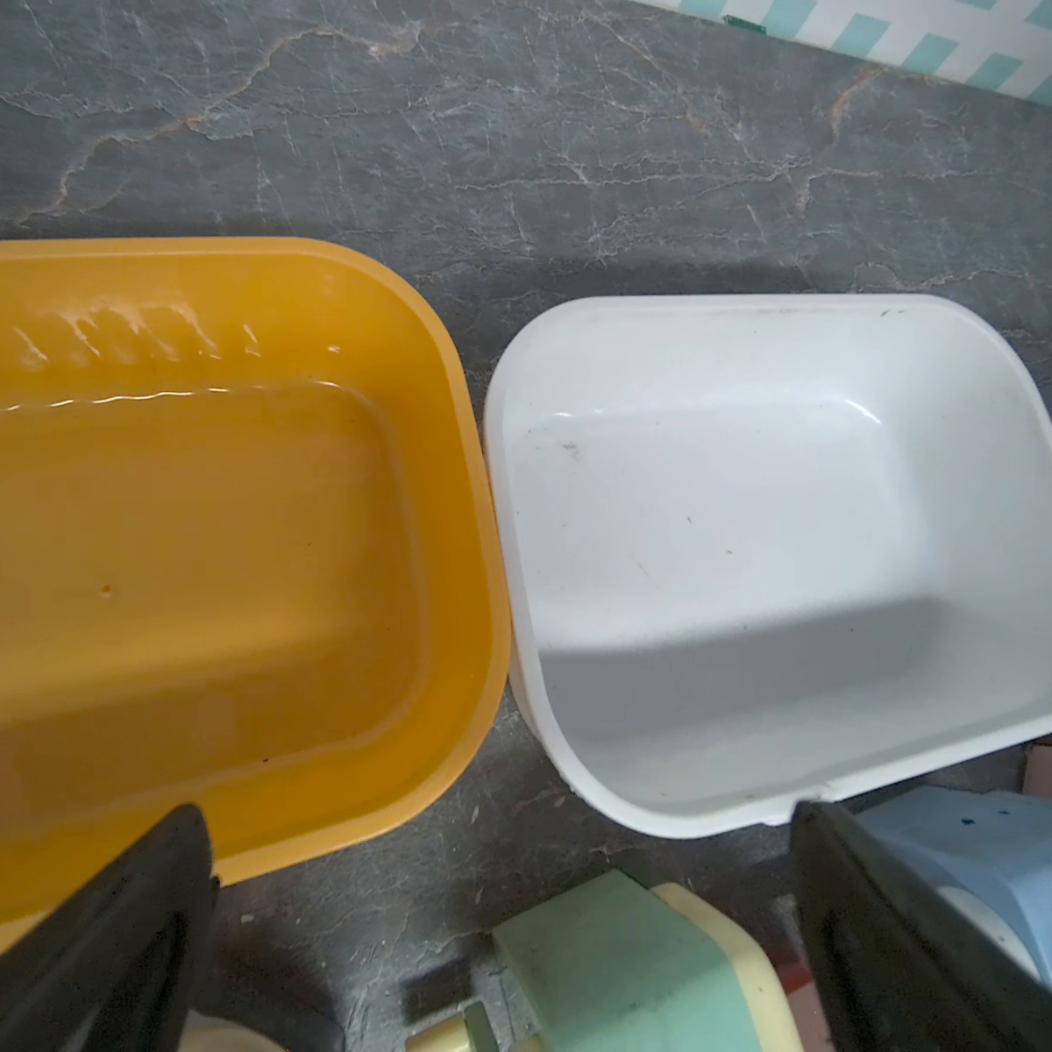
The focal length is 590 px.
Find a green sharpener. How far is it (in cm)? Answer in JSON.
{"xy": [620, 966], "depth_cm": 15.5}
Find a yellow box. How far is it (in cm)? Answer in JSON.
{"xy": [54, 563], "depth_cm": 20.0}
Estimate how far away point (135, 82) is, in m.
0.256
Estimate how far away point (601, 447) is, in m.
0.263
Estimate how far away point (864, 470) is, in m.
0.296
